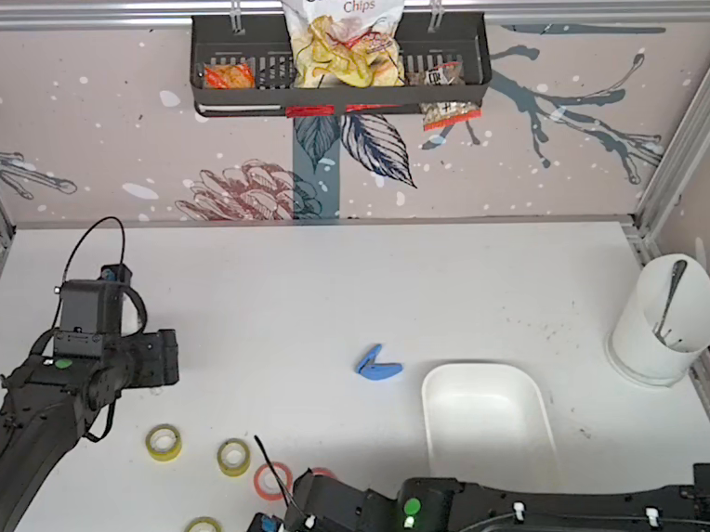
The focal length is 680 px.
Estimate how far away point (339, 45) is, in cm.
86.8
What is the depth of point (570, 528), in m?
0.496
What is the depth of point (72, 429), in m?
0.589
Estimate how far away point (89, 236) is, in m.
0.696
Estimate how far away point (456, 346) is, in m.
1.055
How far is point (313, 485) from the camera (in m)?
0.621
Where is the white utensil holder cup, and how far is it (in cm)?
(665, 322), 97.6 cm
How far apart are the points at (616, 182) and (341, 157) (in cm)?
50.4
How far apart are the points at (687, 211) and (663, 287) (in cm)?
28.9
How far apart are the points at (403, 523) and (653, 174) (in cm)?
91.4
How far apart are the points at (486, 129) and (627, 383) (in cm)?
47.2
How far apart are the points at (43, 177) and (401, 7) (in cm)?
68.9
